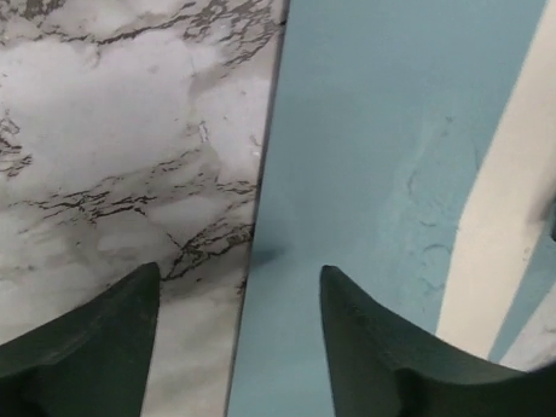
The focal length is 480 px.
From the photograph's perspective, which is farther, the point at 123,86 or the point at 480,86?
the point at 480,86

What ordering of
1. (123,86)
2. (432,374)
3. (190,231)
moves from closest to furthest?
(432,374), (123,86), (190,231)

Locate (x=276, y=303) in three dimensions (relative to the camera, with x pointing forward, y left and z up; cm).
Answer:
(17.6, 0.1, -3.6)

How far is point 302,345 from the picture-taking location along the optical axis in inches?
7.40

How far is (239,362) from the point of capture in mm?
180

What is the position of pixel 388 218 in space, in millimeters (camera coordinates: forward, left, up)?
(179, -41, -4)

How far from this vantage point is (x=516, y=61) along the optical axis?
0.174m

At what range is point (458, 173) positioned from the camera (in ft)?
0.600

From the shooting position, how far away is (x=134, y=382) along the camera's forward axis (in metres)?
0.117

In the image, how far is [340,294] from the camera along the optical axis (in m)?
0.117

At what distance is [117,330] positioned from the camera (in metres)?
0.104

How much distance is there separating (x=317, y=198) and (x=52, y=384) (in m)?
0.110

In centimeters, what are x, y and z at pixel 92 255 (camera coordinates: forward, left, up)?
(14.4, 5.7, -1.5)

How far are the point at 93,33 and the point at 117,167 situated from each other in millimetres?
37

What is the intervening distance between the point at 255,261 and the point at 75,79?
0.268 feet

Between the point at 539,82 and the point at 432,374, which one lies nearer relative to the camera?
the point at 432,374

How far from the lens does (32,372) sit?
2.67 inches

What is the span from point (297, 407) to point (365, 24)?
0.152 metres

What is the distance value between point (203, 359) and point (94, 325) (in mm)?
86

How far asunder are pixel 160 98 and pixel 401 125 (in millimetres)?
83

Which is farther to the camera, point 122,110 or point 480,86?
point 480,86

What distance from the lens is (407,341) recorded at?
0.088 metres

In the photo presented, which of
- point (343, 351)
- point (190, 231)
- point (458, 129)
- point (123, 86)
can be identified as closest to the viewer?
point (343, 351)
